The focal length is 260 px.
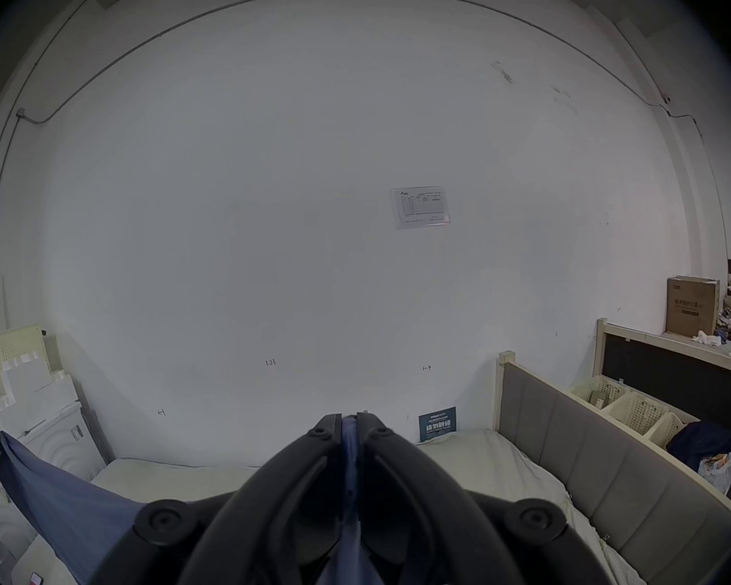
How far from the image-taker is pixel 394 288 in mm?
958

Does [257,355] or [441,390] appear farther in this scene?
[441,390]

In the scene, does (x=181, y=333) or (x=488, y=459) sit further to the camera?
(x=181, y=333)

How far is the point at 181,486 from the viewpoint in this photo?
0.657 meters

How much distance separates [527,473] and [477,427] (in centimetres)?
42.5

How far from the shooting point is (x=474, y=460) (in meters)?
0.765

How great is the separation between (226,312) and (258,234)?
12.92 inches

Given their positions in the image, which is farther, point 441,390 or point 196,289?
point 441,390

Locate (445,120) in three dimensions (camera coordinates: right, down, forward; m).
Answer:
(0.367, -0.769, 0.951)

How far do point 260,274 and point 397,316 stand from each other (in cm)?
54.1

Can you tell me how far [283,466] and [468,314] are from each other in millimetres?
1035

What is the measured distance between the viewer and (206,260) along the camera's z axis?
873mm

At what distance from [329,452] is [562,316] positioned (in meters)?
1.420

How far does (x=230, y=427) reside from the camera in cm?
89.8

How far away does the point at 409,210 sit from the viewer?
954 mm

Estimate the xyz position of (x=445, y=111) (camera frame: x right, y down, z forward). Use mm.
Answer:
(374, -824, 948)

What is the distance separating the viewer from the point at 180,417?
87.0 cm

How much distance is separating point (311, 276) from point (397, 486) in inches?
35.21

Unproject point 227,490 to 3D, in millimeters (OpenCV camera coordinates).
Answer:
(-530, 765, 689)

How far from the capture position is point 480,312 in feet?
3.291

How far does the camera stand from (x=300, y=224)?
90.8cm
